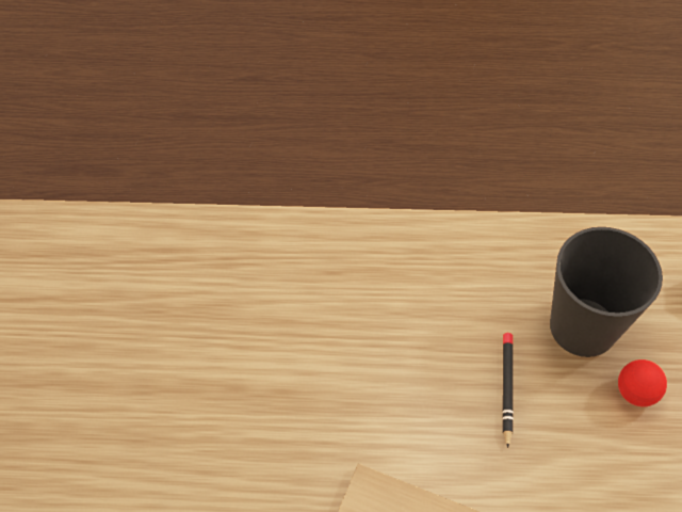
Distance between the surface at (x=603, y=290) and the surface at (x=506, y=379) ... 122 mm
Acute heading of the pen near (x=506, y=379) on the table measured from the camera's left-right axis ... 85 deg
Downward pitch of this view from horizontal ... 57 deg
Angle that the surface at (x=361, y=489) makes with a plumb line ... 90 deg
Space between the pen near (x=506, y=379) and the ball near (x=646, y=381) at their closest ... 88 mm
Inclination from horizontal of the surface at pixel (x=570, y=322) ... 82 deg
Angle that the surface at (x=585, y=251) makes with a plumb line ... 8 deg
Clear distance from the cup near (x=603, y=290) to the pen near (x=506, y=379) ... 35 mm
